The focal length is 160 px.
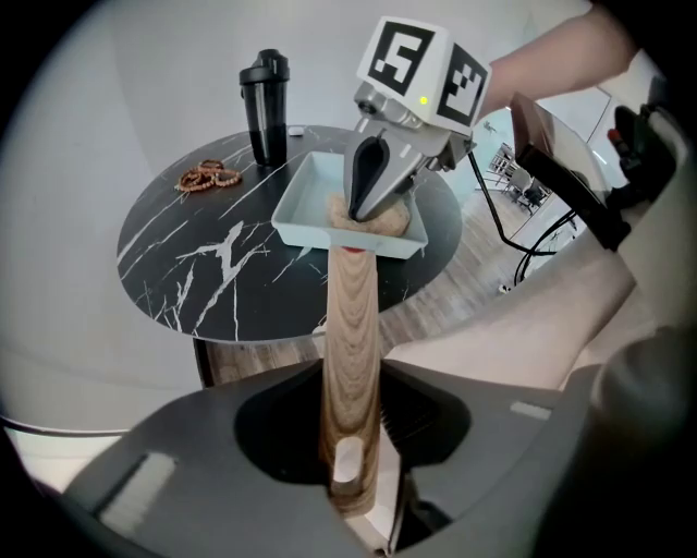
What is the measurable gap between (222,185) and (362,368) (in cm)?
34.1

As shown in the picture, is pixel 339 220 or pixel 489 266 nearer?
pixel 339 220

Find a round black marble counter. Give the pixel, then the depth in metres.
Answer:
(206, 273), 0.144 metres

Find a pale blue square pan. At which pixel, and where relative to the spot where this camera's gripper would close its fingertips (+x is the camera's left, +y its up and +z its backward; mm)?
(300, 213), offset (71, 138, -93)

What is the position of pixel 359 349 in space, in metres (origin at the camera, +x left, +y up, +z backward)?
(-0.007, -0.042, -0.091)

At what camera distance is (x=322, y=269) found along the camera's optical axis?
0.167 metres

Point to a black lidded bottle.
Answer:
(265, 110)

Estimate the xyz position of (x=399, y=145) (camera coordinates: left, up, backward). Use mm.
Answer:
(-45, 117, -119)

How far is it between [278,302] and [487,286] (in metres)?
1.590

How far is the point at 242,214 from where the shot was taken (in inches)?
7.69

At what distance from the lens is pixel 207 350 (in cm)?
67.1

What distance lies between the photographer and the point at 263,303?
5.50 inches

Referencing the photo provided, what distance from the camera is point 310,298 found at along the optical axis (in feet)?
0.491

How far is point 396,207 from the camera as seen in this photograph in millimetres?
189

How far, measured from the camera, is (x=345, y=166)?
0.570 ft

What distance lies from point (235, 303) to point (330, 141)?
51.3 cm

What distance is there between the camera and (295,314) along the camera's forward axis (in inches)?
5.49

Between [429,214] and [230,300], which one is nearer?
[230,300]

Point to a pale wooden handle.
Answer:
(351,326)

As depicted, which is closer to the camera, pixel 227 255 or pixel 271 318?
pixel 271 318

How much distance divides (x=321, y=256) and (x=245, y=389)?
144 millimetres
